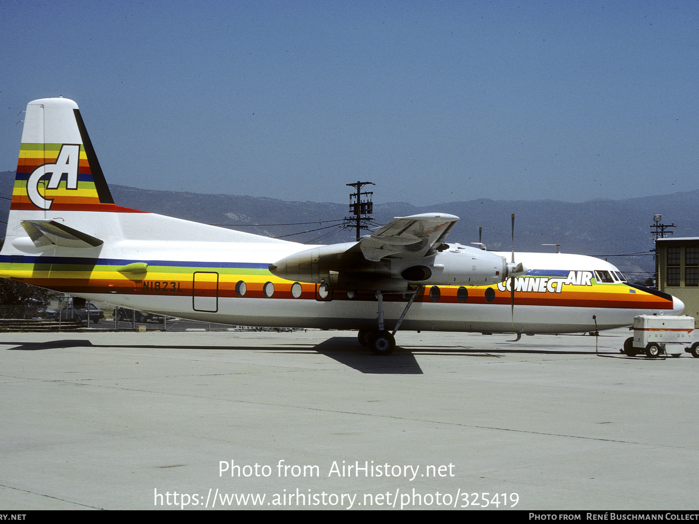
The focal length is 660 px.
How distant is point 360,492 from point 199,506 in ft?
4.25

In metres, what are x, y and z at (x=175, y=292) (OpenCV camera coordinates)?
(-5.38, 0.95, 20.22)

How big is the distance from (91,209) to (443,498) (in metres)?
18.2

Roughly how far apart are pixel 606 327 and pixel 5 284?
1646 inches

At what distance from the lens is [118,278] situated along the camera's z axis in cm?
2013

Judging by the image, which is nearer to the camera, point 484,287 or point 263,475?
point 263,475

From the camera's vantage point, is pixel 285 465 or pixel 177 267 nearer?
pixel 285 465

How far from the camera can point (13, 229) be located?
66.2 ft

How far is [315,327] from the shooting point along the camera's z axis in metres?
20.8

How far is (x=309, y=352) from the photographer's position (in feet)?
66.7

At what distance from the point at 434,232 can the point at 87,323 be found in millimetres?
31145

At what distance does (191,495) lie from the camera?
16.8ft

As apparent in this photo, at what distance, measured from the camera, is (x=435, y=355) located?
828 inches

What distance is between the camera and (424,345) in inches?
1039

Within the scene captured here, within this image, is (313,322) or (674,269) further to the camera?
(674,269)

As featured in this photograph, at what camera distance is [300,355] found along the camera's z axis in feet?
63.0

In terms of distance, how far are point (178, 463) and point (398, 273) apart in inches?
539

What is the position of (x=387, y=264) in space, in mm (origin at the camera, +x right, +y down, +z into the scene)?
(1120, 78, 19308)

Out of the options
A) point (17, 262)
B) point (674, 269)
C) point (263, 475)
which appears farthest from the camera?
point (674, 269)

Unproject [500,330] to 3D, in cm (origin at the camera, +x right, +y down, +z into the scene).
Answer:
(490, 222, 2154)

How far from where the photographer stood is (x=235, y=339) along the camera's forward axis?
27.9m

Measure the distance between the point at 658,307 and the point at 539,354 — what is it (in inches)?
162

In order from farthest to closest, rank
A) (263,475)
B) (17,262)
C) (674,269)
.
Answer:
(674,269) → (17,262) → (263,475)
